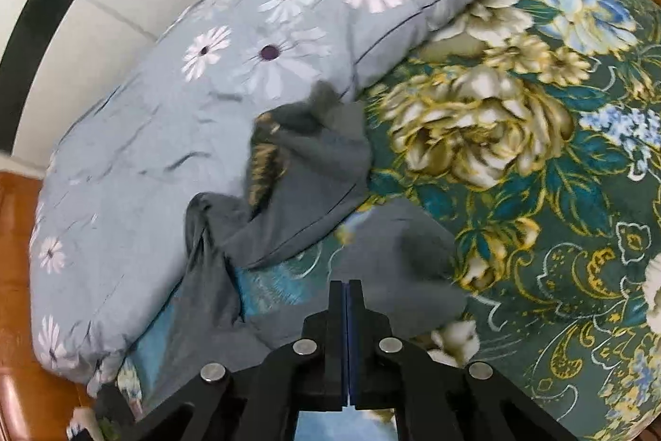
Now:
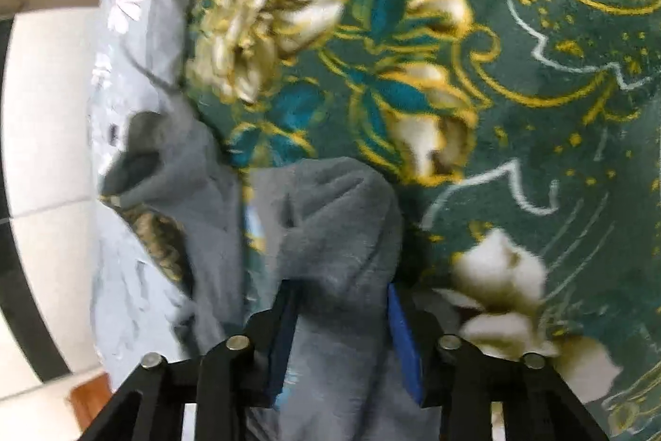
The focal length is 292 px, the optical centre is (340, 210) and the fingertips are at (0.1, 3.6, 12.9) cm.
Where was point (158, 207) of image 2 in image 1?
[290, 154]
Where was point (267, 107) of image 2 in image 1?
[419, 184]
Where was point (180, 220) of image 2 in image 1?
[289, 172]
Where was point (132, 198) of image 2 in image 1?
[286, 137]
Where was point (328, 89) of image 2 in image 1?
[458, 214]
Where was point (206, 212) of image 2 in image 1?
[325, 191]
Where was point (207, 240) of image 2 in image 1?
[300, 200]
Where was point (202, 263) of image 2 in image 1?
[280, 208]
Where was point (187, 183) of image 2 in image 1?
[331, 166]
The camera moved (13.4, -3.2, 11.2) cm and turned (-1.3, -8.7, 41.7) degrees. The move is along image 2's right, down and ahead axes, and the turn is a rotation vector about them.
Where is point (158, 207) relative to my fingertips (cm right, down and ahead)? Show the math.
In image 1: (290, 154)
Lens distortion: too large to triangulate
Estimated depth ≈ 23.8 cm
Right of the camera ≈ -17.4 cm
Down from the camera ≈ -0.3 cm
From the fingertips = (right, down, depth) - fingertips = (-17.4, -0.3, 23.8) - (0.1, 3.6, 12.9) = (-17.5, -3.9, 10.9) cm
Between the fingers? no
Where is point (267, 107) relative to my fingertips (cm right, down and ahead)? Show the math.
In image 1: (419, 184)
Lens distortion: small
Without the rotation = (419, 184) rotated by (1.3, 8.7, -41.7) degrees = (423, 112)
Disparity in x = 423 - 267 = 156 px
Pixels from centre = 423 - 340 = 83 px
Depth = (focal length * move right - pixels from centre * move ahead) / disparity = (292 * 13.4 - 83 * 11.2) / 156 = (3912.8 - 929.6) / 156 = 2983.2 / 156 = 19.1 cm
Right of the camera ≈ -5.2 cm
Down from the camera ≈ -7.2 cm
From the fingertips = (right, down, depth) - fingertips = (-5.2, -7.2, 19.1) - (0.1, 3.6, 12.9) = (-5.3, -10.8, 6.2) cm
Between the fingers? no
